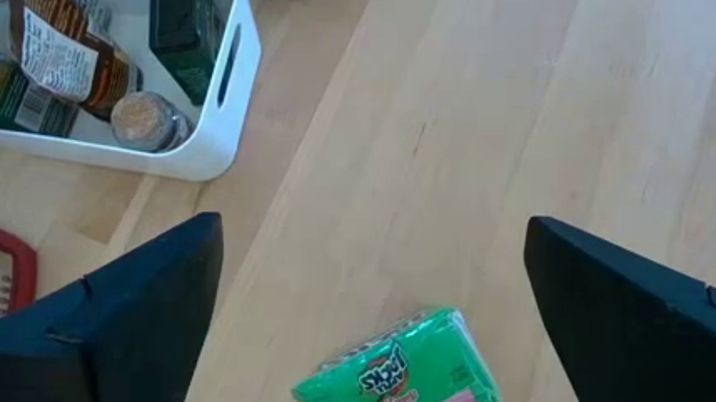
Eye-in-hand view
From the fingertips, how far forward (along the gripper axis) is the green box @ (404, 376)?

6.5 cm.

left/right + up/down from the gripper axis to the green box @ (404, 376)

2.1 cm right; 9.7 cm down.

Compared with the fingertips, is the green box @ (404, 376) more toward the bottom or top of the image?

Bottom.

